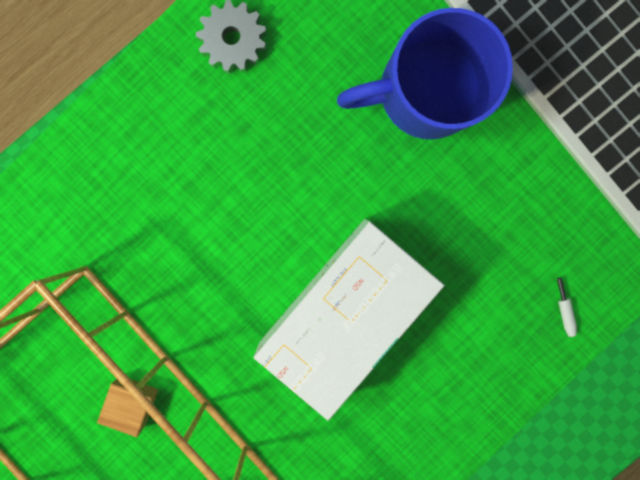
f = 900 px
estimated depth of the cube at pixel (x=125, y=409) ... 678 mm
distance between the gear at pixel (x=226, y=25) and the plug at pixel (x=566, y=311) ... 340 mm
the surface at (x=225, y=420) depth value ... 706 mm
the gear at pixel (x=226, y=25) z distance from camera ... 675 mm
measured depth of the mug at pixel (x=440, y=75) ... 694 mm
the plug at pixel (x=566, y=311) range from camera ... 698 mm
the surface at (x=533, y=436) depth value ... 712 mm
